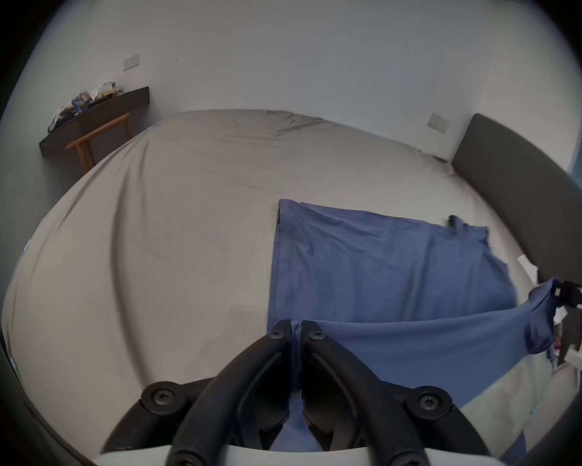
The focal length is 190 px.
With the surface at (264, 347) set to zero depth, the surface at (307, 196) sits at 13 inches.
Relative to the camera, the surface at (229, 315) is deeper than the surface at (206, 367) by 2 inches.
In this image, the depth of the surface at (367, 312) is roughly 9 inches.
